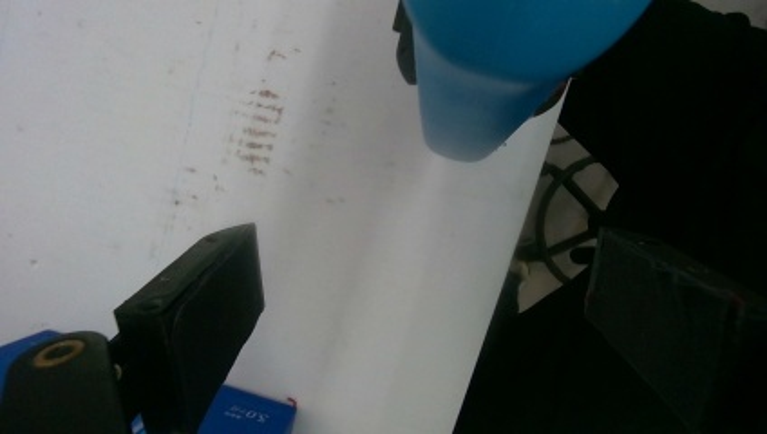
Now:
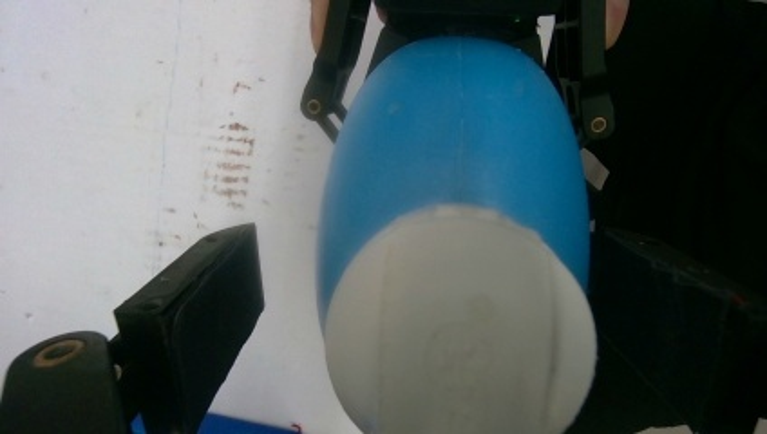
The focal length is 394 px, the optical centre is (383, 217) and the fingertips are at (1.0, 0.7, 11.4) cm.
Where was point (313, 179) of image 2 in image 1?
[338, 154]
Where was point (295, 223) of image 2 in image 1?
[315, 195]
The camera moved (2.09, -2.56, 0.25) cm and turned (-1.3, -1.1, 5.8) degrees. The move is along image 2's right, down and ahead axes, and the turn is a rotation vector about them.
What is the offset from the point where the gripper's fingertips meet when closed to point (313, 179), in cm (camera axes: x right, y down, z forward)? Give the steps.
Same point in image 1: (338, 154)
Lens distortion: small
With the camera's turn undone = (338, 154) rotated by (1.3, 1.1, -5.8) degrees = (339, 149)
Parallax in y = 149 - 179 = -30 px
Pixels from centre = 149 - 217 = -68 px
Depth = (focal length * move down - pixels from centre * move ahead) / parallax = (394 * (-2.56) - (-68) * 0.25) / (-30) = (-1008.64 - (-17)) / (-30) = -991.64 / (-30) = 33.1 cm
Right of the camera = (x - centre x) * depth / focal length = (313 - 383) * 33.1 / 394 = -5.9 cm
Down from the camera = (y - centre y) * depth / focal length = (179 - 217) * 33.1 / 394 = -3.2 cm
From the fingertips = (right, down, depth) - fingertips = (-5.9, -3.2, 33.1) - (1.0, 0.7, 11.4) = (-6.9, -3.9, 21.7) cm
Between the fingers? no
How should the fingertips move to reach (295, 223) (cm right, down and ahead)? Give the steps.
Same point in image 1: (315, 195)
Lens distortion: small
With the camera's turn undone = (315, 195) rotated by (1.3, 1.1, -5.8) degrees = (320, 193)
Parallax in y = 193 - 223 = -30 px
Pixels from centre = 193 - 217 = -24 px
Depth = (focal length * move down - pixels from centre * move ahead) / parallax = (394 * (-2.56) - (-24) * 0.25) / (-30) = (-1008.64 - (-6)) / (-30) = -1002.64 / (-30) = 33.4 cm
Right of the camera = (x - centre x) * depth / focal length = (295 - 383) * 33.4 / 394 = -7.5 cm
Down from the camera = (y - centre y) * depth / focal length = (223 - 217) * 33.4 / 394 = 0.5 cm
From the fingertips = (right, down, depth) - fingertips = (-7.5, 0.5, 33.4) - (1.0, 0.7, 11.4) = (-8.5, -0.2, 22.0) cm
Between the fingers? no
